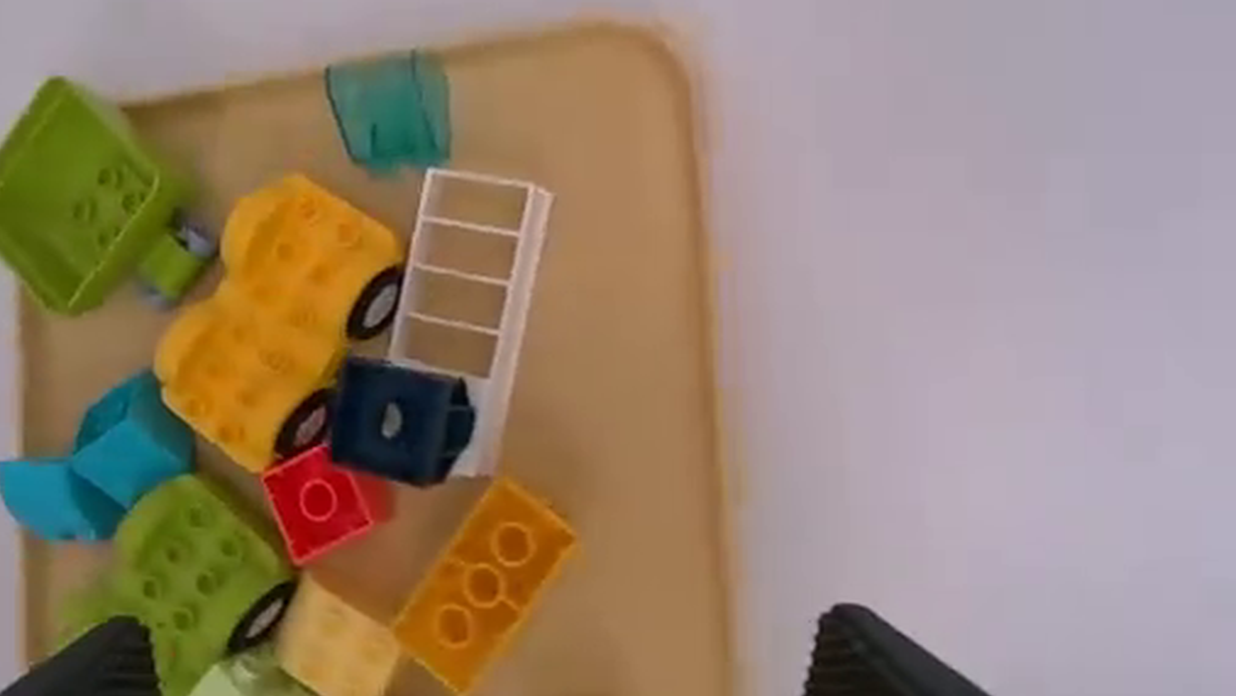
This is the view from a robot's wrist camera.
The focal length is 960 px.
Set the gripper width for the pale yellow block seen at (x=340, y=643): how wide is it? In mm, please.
around 43 millimetres
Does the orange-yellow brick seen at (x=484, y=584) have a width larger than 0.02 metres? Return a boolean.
true
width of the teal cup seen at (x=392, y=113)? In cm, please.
around 4.0 centimetres
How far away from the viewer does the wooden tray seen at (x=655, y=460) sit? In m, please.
around 0.306 metres
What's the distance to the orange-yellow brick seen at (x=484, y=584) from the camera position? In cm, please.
around 30.5 centimetres
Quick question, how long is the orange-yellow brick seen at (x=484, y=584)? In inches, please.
around 2.7 inches
